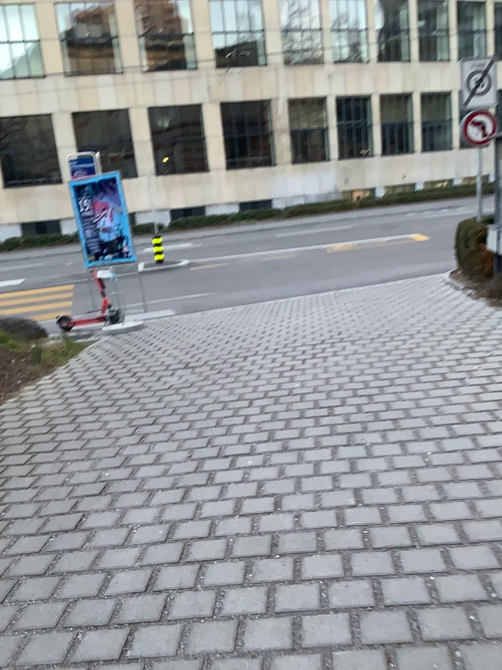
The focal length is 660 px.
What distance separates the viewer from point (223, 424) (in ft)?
15.1

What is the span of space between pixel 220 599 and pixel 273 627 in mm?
285

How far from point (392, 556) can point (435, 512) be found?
0.42 meters

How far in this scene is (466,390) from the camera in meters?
4.62

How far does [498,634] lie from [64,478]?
2.68 m

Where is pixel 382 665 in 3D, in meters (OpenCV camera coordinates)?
(0.41, 1.03, 2.05)

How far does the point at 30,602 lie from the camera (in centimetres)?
267

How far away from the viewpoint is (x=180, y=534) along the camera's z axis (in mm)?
3089

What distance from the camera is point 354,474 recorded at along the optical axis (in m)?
3.53

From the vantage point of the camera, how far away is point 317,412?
4.63 meters

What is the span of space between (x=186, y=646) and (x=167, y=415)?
2.74 m

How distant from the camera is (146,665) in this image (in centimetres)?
220

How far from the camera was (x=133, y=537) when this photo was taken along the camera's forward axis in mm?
3117

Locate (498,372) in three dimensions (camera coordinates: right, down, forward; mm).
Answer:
(1850, 278, 4925)

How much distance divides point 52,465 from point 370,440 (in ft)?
6.61

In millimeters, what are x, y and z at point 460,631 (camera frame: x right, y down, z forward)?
(694, 980, 2168)

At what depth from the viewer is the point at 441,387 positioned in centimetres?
478
